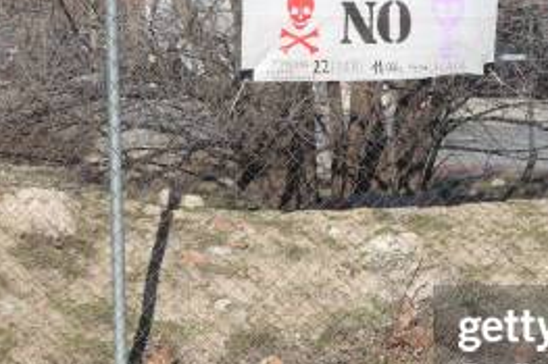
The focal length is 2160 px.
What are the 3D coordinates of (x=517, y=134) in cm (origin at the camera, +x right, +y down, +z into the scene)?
(166, -33, 1470)

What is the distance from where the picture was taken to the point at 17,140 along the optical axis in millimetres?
13336

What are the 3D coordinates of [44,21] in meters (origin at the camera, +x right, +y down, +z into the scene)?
(-1.32, -0.93, 12.53)

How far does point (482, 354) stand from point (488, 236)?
3.29ft

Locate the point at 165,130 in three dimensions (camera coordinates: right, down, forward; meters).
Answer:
(-0.67, -0.32, 13.35)

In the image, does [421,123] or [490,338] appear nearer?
[490,338]

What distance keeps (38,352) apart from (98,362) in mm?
312

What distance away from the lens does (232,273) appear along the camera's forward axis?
38.8 ft

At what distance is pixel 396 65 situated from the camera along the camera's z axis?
11450 mm

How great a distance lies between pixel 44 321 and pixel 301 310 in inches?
55.4

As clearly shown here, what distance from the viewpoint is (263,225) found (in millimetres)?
12338

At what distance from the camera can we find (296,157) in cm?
1370

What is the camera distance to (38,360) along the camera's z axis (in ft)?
35.8

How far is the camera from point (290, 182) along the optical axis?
45.2ft

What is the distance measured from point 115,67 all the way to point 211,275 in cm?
165

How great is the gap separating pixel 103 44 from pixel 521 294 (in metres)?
2.86

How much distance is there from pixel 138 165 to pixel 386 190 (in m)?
1.62

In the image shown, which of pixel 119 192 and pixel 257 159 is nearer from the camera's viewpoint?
pixel 119 192

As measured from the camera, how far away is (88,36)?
12.8 metres

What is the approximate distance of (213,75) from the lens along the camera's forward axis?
13018 mm

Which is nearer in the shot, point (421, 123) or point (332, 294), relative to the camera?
point (332, 294)
